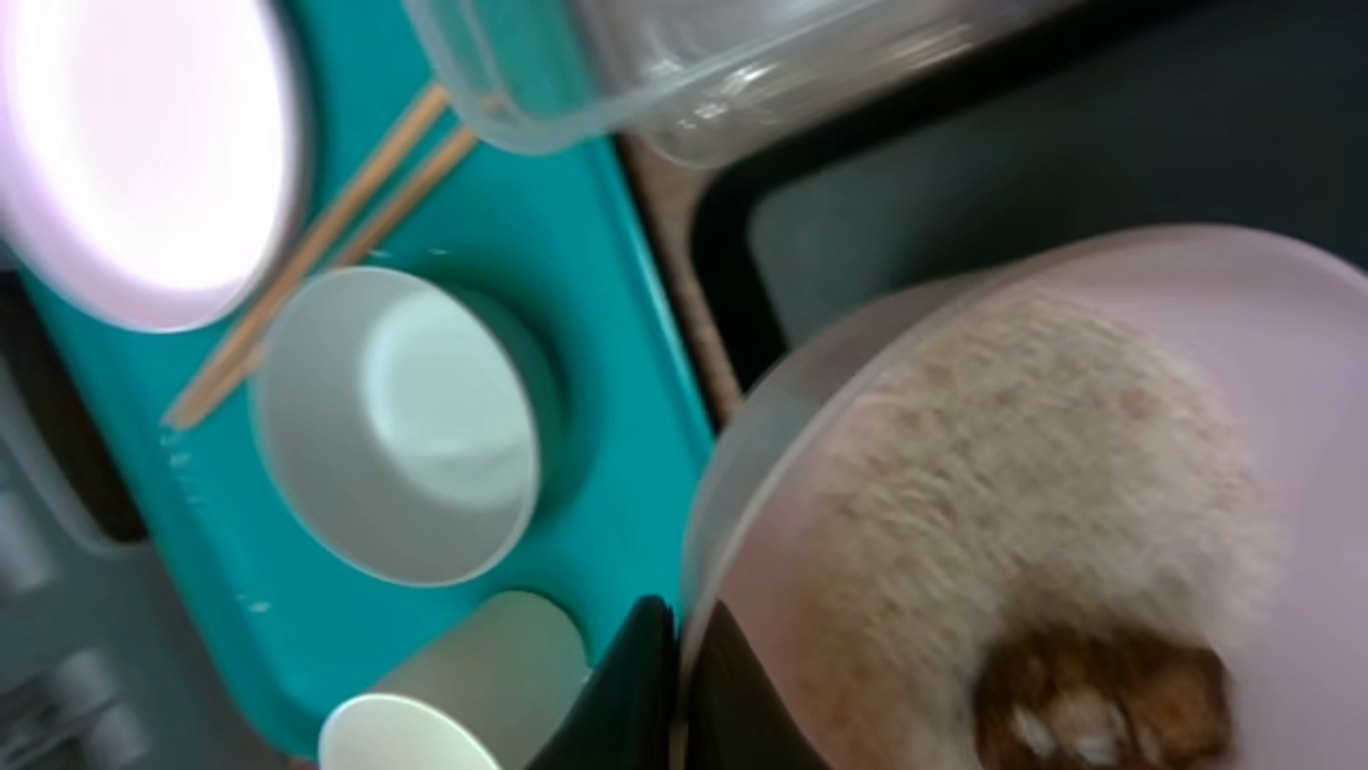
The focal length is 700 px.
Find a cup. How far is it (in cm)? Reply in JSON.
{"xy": [407, 396], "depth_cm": 29.3}
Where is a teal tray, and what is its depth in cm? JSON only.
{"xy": [524, 232], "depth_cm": 26.2}
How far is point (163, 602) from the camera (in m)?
0.362
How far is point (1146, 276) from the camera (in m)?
0.107
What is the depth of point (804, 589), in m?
0.128
